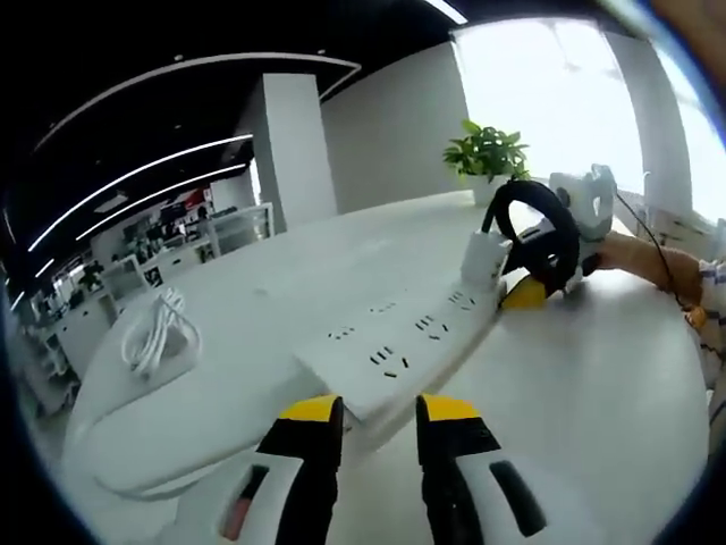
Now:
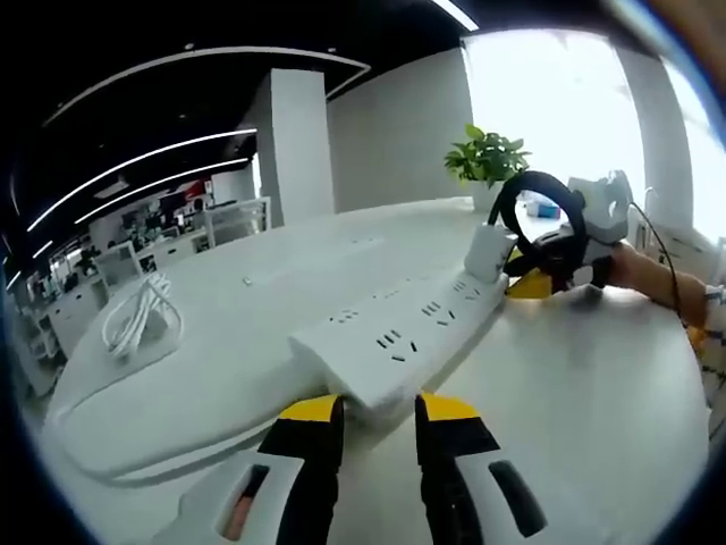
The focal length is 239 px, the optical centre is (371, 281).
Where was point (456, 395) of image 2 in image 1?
[456, 397]
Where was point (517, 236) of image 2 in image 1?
[512, 242]
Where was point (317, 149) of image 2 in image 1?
[314, 151]
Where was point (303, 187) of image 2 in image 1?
[303, 190]
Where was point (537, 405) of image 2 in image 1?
[529, 408]
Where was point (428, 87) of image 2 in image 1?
[421, 83]
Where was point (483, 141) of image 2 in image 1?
[480, 136]
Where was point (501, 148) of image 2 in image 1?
[499, 142]
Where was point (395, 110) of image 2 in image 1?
[390, 108]
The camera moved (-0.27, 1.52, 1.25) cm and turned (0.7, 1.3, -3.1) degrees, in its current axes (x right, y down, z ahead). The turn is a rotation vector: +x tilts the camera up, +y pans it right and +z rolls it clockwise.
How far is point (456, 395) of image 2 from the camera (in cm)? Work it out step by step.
In image 1: (456, 397)
Lens distortion: too large to triangulate
Depth by eye ≈ 12.4 cm
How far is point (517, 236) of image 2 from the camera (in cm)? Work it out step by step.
In image 1: (512, 242)
Lens distortion: too large to triangulate
Depth by eye ≈ 19.5 cm
